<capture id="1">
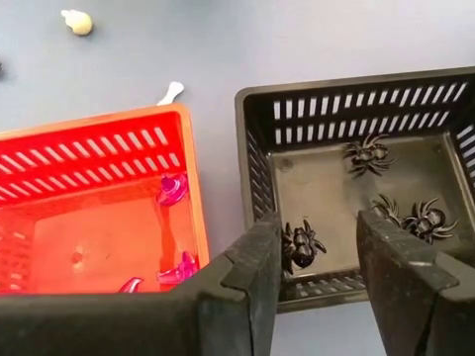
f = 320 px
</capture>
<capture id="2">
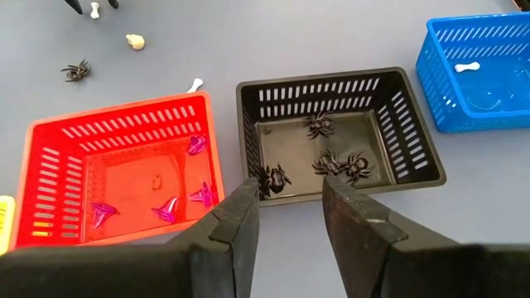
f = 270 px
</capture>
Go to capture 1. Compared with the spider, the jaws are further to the left in the image.
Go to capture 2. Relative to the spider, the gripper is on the right.
